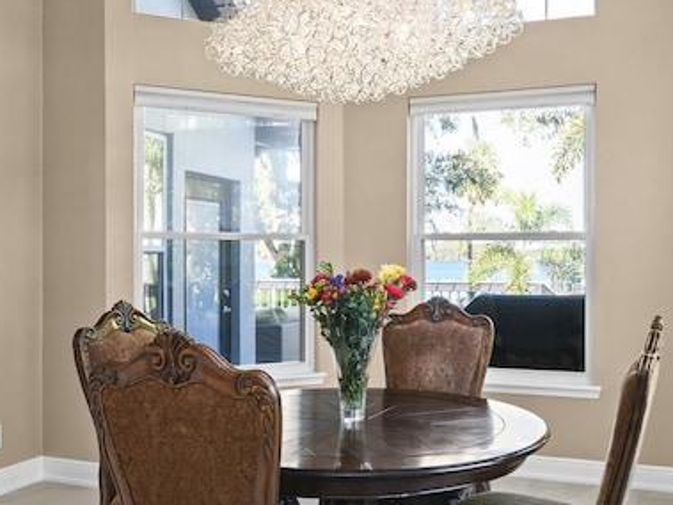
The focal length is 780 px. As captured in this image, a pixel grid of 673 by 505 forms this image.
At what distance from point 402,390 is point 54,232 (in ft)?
8.16

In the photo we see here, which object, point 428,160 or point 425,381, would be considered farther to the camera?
point 428,160

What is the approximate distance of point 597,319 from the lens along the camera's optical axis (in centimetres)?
457

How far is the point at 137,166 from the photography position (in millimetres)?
4733

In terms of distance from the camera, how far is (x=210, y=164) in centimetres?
494

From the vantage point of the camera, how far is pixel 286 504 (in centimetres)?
318

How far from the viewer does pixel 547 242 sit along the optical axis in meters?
4.74

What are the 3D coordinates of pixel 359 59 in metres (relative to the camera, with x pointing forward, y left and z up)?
(3.01, -0.09, 0.74)

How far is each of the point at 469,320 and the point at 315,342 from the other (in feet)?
5.60

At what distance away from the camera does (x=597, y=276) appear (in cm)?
456

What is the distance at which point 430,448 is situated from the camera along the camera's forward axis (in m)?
2.34

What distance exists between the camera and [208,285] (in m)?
4.93

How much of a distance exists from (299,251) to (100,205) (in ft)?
4.16

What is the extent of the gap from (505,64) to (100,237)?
2631 mm

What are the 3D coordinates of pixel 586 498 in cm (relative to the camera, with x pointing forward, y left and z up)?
(422, -138, -135)

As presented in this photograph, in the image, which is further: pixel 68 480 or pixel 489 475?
pixel 68 480

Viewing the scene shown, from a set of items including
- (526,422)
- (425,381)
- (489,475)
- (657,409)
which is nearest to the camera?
(489,475)

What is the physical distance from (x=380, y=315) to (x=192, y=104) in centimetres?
267

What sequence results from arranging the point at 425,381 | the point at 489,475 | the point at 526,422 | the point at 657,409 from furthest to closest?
the point at 657,409 → the point at 425,381 → the point at 526,422 → the point at 489,475

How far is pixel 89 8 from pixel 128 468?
3.45m

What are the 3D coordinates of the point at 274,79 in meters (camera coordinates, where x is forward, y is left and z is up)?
(3.31, 0.26, 0.73)

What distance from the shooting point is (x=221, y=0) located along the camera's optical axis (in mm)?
4947

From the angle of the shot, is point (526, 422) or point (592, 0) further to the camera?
point (592, 0)
